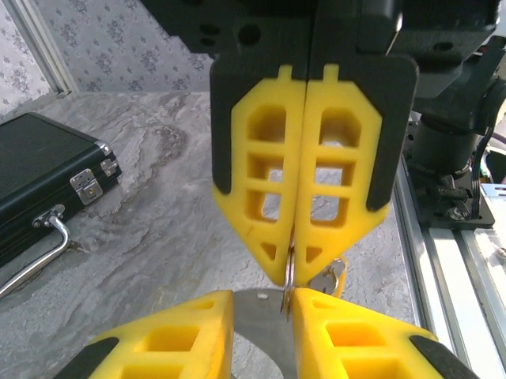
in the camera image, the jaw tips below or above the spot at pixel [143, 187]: below
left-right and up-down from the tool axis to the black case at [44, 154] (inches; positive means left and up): [10, -2]
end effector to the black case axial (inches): 11
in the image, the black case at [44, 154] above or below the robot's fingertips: above
